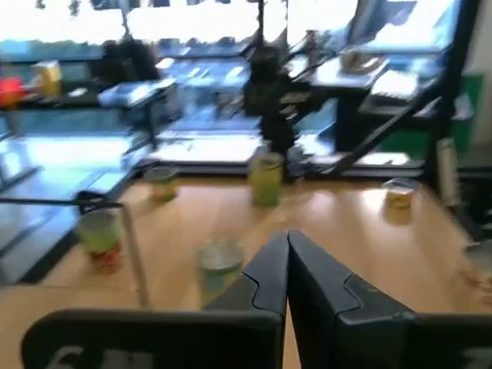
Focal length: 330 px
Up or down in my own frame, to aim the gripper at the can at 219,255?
Shift down.
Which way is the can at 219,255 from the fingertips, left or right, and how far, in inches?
Probably 2.1 inches left.
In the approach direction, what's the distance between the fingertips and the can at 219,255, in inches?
About 10.9 inches.
